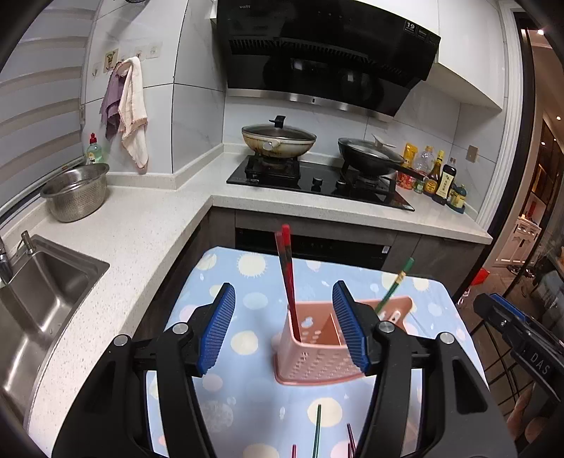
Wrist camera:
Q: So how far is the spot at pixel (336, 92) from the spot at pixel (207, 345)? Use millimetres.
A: 1118mm
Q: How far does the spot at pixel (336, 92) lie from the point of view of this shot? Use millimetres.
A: 885mm
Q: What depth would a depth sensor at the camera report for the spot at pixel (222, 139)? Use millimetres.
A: 1123mm
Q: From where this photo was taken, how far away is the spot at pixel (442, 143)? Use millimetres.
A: 1042mm
